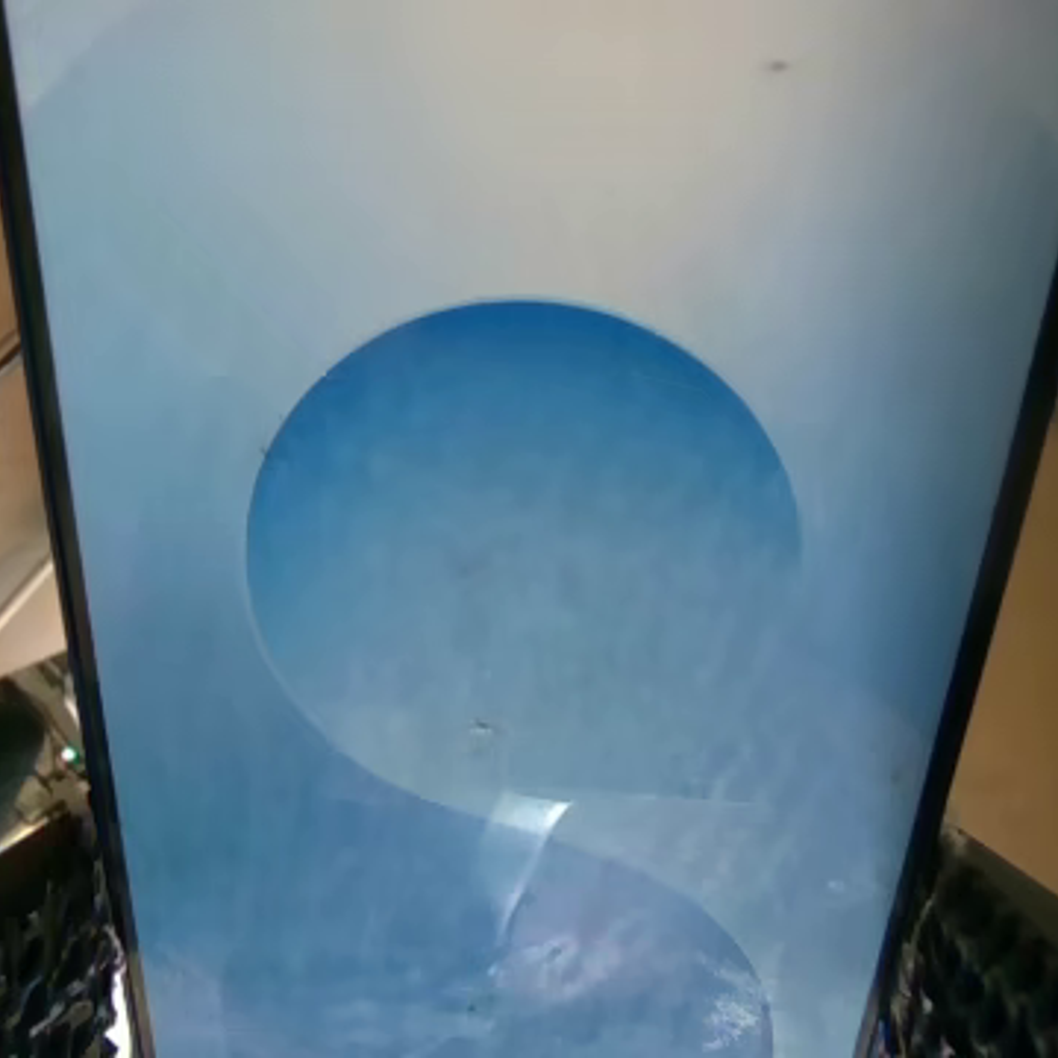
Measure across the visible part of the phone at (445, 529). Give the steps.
True size ≈ 7.3 cm
Opposite edges: (54, 529), (1015, 529)
Size in the image = 1015 - 54 = 961 px
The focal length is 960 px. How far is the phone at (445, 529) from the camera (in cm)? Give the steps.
Depth = focal length * true size / size in the image = 960 * 7.3 / 961 = 7.3 cm
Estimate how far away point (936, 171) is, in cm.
6.3
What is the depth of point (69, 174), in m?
0.064
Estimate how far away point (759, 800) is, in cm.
8.1
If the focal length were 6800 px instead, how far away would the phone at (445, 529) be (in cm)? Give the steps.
Depth = focal length * true size / size in the image = 6800 * 7.3 / 961 = 51.7 cm
